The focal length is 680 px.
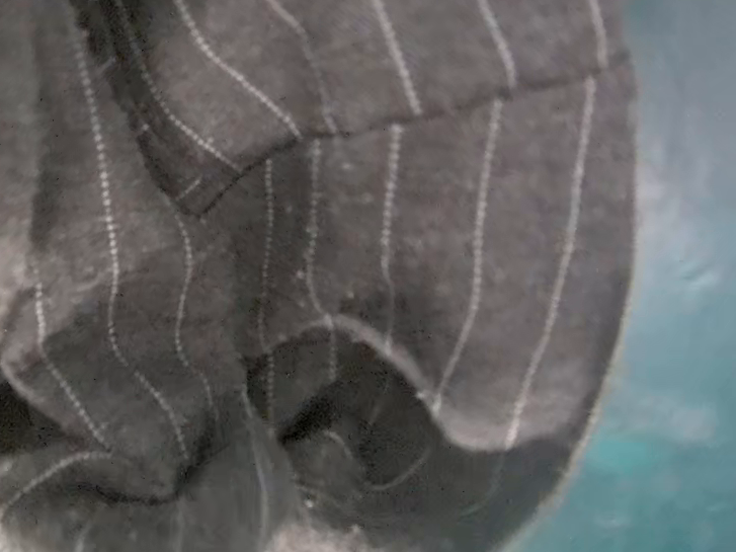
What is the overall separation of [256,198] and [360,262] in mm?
18

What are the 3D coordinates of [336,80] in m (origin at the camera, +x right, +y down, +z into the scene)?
(-0.005, -0.025, 0.096)

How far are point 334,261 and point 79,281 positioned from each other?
0.039 meters

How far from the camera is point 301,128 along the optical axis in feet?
0.330

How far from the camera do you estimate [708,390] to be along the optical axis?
141 millimetres

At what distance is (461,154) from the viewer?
0.102 metres

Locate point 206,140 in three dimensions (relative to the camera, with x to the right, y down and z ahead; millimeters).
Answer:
(-24, -19, 99)

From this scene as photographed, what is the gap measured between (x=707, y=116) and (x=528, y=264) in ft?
0.111

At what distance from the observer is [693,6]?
0.364 ft

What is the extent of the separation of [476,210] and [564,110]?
16mm

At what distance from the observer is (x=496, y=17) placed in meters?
0.096

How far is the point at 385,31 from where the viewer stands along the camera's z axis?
93 mm

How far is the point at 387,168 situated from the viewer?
103 mm

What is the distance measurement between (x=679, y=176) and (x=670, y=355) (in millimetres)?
30

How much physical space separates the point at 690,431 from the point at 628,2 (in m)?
0.073

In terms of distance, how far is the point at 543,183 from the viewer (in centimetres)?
10.6

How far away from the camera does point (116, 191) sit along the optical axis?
92 mm

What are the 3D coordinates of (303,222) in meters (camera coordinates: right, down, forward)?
(-0.010, -0.008, 0.107)
